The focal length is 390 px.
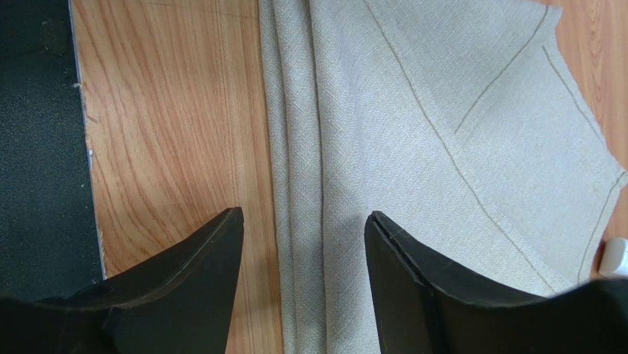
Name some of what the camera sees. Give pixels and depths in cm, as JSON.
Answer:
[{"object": "black strip", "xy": [2, 120], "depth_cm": 12.6}]

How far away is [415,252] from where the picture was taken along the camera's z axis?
100 millimetres

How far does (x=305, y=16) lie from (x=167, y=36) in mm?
62

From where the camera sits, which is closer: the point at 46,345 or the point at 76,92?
the point at 46,345

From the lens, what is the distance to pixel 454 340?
0.061m

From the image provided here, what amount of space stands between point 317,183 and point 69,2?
0.116 meters

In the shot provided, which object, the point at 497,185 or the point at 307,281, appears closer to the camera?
the point at 307,281

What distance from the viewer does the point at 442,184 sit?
0.223m

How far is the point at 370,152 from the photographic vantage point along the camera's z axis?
19.3 cm

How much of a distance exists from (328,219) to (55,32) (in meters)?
0.126

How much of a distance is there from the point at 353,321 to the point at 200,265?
113 millimetres

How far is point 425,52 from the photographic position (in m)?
0.212

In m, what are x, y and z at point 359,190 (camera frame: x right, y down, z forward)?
(0.021, 0.006, 0.182)

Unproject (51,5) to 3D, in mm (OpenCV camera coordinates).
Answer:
(-91, -59, 132)

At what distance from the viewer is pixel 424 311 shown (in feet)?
0.247

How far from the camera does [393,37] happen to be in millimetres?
201

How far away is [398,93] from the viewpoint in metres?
0.203

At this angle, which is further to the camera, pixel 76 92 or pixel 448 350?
pixel 76 92
